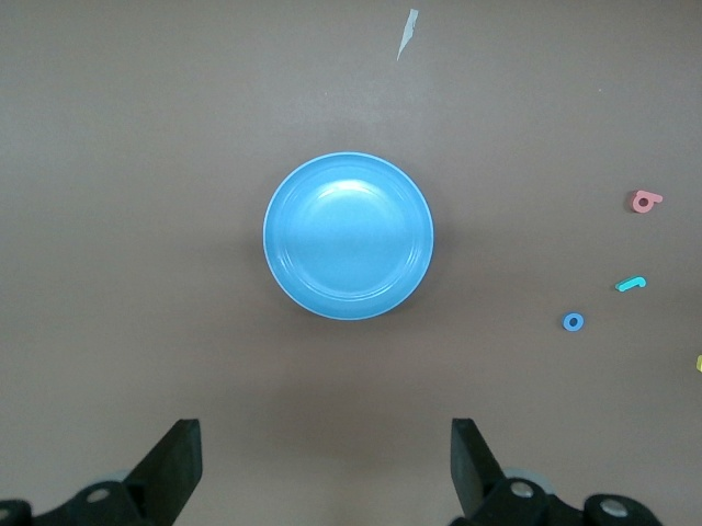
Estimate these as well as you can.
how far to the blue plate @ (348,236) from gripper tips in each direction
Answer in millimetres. Head 2 millimetres to the right, 69 millimetres up and 356 millimetres forward.
